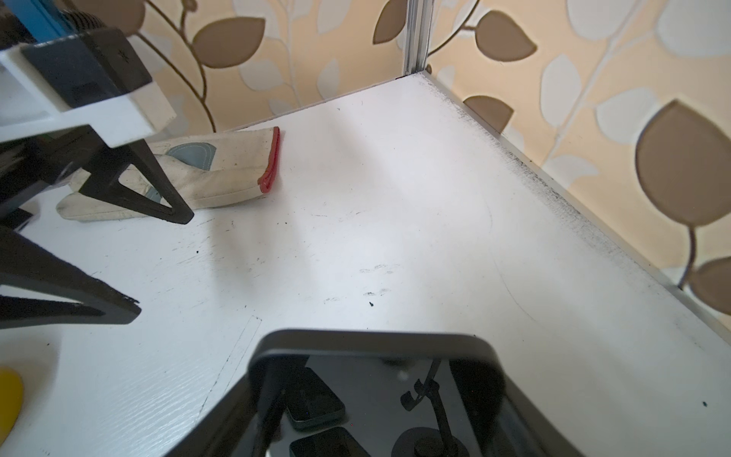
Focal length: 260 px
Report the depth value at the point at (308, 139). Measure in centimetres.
38.3 centimetres
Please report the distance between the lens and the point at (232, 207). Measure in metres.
0.319 metres
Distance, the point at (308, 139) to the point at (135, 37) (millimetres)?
235 millimetres
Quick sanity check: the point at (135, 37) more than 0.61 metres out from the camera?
No
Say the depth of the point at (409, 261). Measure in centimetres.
27.6 centimetres
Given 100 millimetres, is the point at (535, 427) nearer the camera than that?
Yes
